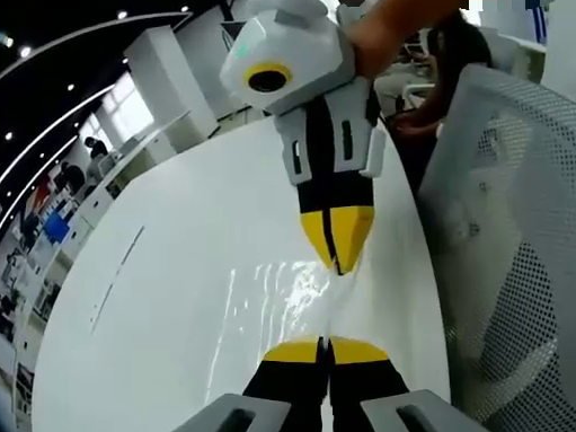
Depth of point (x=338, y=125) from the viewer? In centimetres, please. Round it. 15 cm
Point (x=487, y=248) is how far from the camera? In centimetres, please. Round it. 14 cm
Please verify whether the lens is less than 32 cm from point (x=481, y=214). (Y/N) Y
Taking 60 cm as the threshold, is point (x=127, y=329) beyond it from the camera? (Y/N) N
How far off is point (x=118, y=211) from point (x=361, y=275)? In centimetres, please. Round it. 97 cm
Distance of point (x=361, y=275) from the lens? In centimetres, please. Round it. 21 cm
